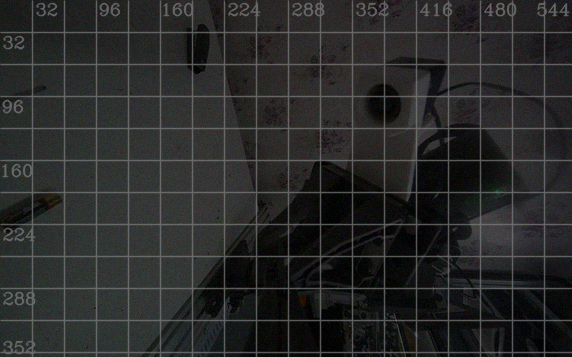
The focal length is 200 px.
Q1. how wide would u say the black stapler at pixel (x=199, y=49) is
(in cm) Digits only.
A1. 5.2

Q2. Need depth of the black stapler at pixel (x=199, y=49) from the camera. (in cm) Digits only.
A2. 47.7

